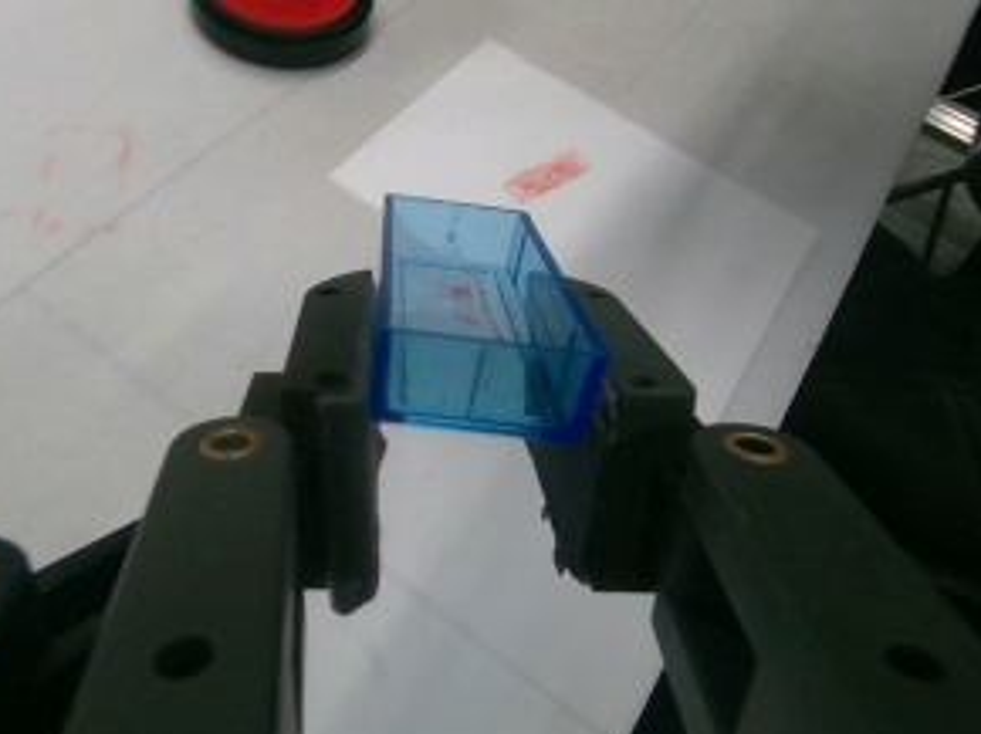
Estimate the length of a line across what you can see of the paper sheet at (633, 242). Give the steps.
Real size ~ 14.6 cm
Endpoints: (415, 102), (765, 327)
Apparent size = sqrt((765 - 415)**2 + (327 - 102)**2) = 416 px
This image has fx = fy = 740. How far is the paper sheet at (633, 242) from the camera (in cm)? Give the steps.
Distance = focal length * real size / apparent size = 740 * 14.6 / 416 = 26.0 cm
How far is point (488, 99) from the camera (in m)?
0.274
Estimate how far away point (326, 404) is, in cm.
8.3
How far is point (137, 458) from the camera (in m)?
0.186
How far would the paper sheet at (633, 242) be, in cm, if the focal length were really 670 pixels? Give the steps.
Distance = focal length * real size / apparent size = 670 * 14.6 / 416 = 23.5 cm
